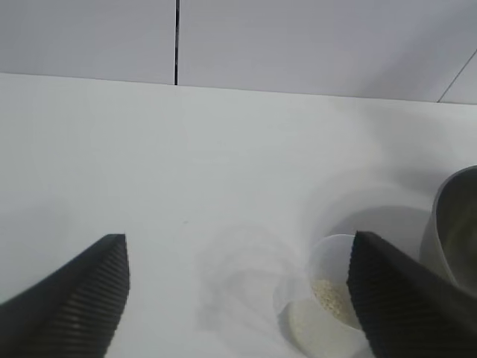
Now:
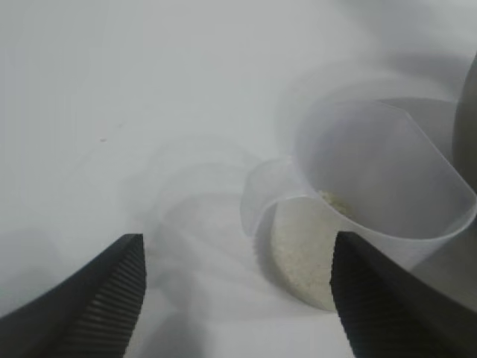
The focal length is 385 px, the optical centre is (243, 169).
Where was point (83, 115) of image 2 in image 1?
[165, 201]
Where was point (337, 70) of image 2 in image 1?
[346, 177]
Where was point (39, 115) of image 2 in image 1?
[137, 199]
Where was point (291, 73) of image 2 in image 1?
[311, 177]
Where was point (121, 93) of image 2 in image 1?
[190, 186]
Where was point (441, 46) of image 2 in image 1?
[430, 161]
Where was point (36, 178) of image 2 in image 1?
[136, 247]
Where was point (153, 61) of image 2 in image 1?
[213, 160]
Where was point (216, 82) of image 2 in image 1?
[256, 181]
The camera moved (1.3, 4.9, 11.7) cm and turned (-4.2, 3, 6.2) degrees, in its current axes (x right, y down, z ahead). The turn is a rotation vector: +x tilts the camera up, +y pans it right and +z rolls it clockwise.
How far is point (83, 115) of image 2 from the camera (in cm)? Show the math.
Match in image 1: (165, 201)
Lens distortion: small
With the camera's turn undone = (165, 201) rotated by (4.2, -3, -6.2) degrees = (147, 182)
Parallax in y = 182 - 115 = 67 px
Pixels from centre = 182 - 169 = 13 px
Depth = (focal length · move down - pixels from centre · move ahead) / parallax = (385 · 4.9 - 13 · 11.7) / 67 = (1886.5 - 152.1) / 67 = 1734.4 / 67 = 25.9 cm
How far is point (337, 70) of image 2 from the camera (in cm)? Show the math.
Match in image 1: (346, 177)
Lens distortion: small
With the camera's turn undone = (346, 177) rotated by (4.2, -3, -6.2) degrees = (324, 139)
Parallax in y = 139 - 70 = 69 px
Pixels from centre = 139 - 169 = -30 px
Depth = (focal length · move down - pixels from centre · move ahead) / parallax = (385 · 4.9 - (-30) · 11.7) / 69 = (1886.5 - (-351)) / 69 = 2237.5 / 69 = 32.4 cm
